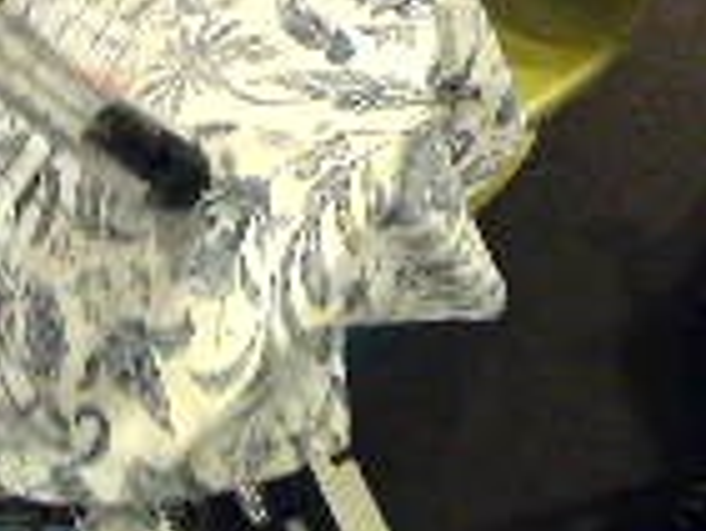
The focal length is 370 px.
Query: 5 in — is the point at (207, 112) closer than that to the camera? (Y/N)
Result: N.
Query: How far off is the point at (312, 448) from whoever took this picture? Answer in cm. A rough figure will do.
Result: 50 cm.
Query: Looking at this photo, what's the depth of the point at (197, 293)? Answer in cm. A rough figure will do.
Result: 24 cm.
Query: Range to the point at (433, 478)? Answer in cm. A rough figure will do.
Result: 89 cm.
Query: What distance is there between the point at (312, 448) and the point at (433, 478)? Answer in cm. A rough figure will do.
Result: 56 cm.
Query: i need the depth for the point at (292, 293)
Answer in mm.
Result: 226 mm.
